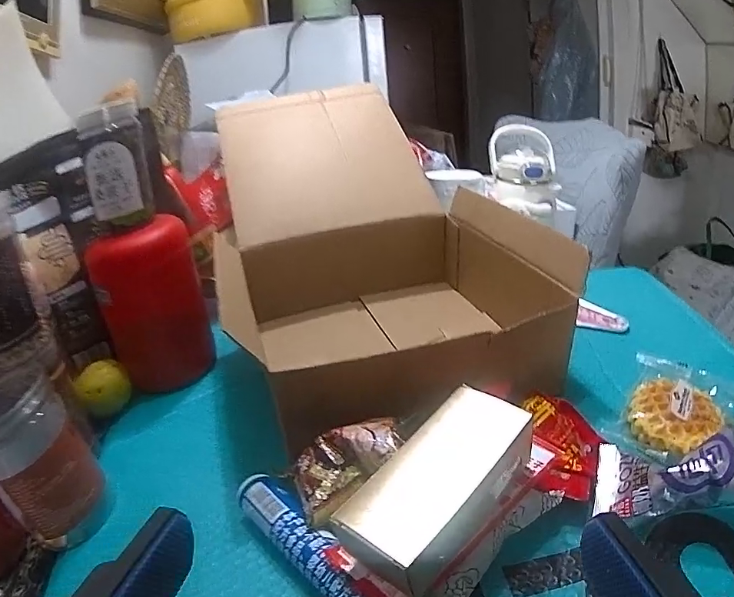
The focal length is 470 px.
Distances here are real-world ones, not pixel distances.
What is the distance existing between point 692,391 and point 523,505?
192 millimetres

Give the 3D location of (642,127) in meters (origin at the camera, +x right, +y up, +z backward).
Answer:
(1.189, 0.808, -1.742)

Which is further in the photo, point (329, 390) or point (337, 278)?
point (337, 278)

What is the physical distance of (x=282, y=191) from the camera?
51.0 centimetres

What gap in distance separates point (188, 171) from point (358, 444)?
0.57m

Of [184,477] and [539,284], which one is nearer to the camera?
[184,477]

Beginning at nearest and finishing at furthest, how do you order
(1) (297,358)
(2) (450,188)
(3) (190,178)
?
(1) (297,358) < (2) (450,188) < (3) (190,178)

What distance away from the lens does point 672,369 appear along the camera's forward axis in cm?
32.7

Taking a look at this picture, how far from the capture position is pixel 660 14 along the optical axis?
1568 mm

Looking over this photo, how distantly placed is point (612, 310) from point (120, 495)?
1.677ft

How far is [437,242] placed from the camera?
0.54 meters

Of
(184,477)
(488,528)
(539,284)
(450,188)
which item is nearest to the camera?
(488,528)

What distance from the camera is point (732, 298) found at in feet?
1.99

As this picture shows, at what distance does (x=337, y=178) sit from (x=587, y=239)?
0.44 m

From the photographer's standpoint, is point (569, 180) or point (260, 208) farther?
point (569, 180)

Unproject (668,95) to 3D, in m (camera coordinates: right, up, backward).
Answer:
(1.309, 0.968, -1.660)

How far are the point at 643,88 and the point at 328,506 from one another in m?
2.20

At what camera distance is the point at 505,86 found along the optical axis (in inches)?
123.99

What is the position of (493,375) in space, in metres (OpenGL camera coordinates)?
(0.088, -0.053, -0.319)

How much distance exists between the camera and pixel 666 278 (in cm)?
152.2

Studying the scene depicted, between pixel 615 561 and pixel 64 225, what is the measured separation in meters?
0.50

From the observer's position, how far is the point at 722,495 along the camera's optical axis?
7.69 inches

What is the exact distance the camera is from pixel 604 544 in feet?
0.29
